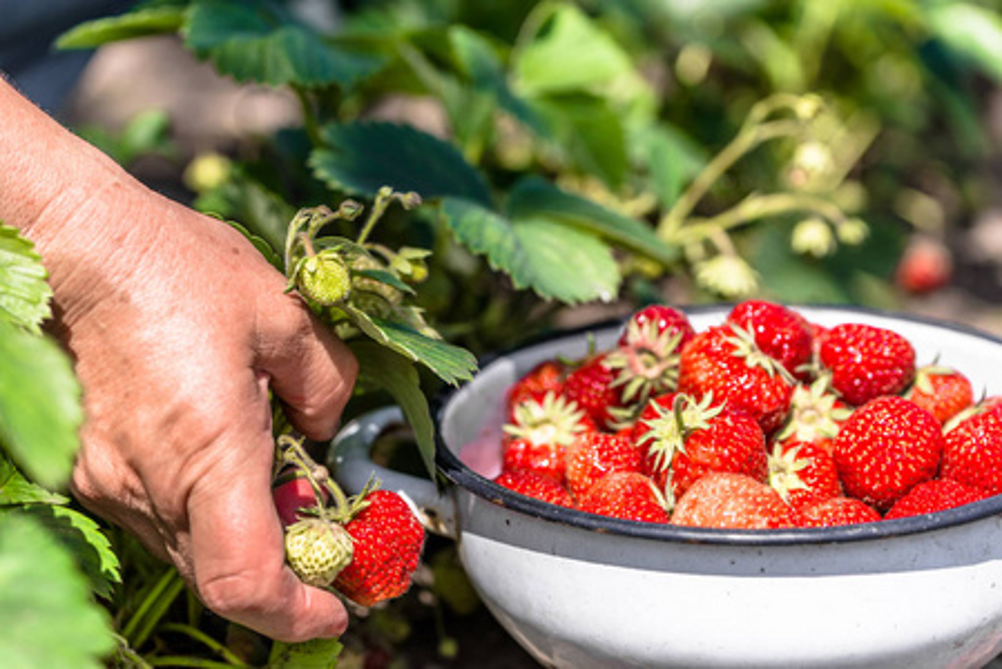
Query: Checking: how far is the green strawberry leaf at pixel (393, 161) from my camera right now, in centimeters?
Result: The depth is 58.4 centimeters.
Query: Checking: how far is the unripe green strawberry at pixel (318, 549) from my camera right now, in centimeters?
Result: The depth is 41.4 centimeters.
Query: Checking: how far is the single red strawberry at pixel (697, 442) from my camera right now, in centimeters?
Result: The depth is 45.8 centimeters.
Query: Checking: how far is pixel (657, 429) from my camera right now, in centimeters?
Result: The depth is 46.7 centimeters.
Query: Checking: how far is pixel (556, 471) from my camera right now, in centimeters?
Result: The depth is 49.4 centimeters.
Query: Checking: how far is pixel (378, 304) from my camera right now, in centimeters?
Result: The depth is 46.4 centimeters.
